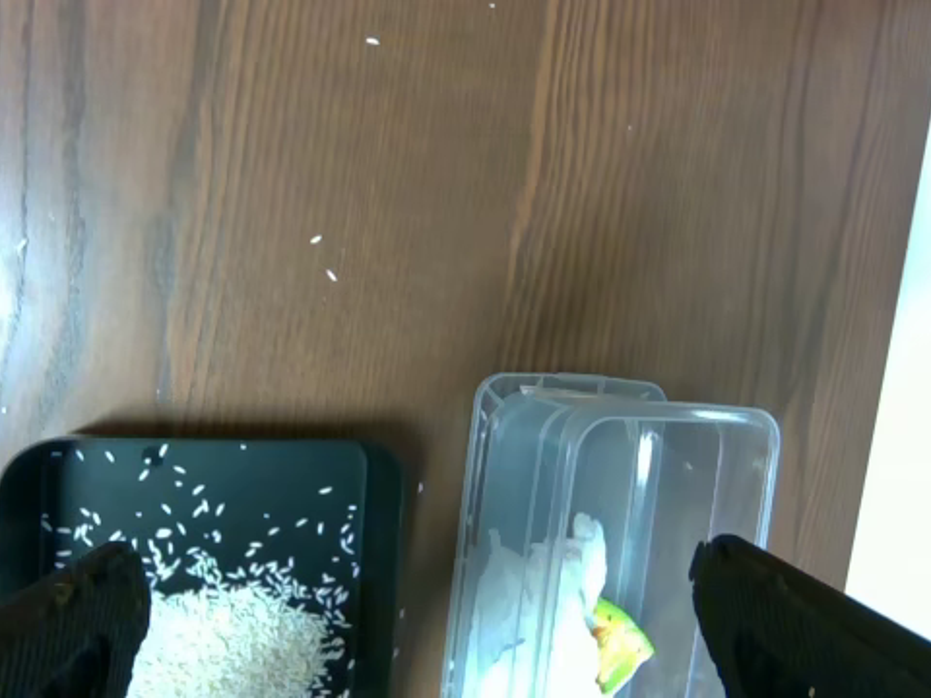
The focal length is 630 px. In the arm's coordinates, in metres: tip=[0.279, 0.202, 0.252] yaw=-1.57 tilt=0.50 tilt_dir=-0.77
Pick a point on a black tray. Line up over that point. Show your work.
Black tray: pixel (262, 475)
Where the gripper would land: (240, 361)
Offset right in the picture ≈ 0.010 m
Offset up in the picture ≈ -0.063 m
Picture right, in the arm's axes = (cos(yaw), sin(yaw)) = (cos(-1.57), sin(-1.57)) = (0.001, -1.000)
Picture up, in the arm's axes = (-sin(yaw), cos(yaw)) = (1.000, 0.001)
Move = offset right * picture right + offset up * picture up = 0.010 * (0.001, -1.000) + (-0.063) * (1.000, 0.001) = (-0.063, -0.010) m
Target = tip + move = (0.279, 0.202) + (-0.063, -0.010) = (0.216, 0.192) m
Distance to move = sqrt((-0.063)^2 + (-0.010)^2) = 0.064 m
Lined up to begin with (within 0.02 m)? 0.064 >= 0.02, so no
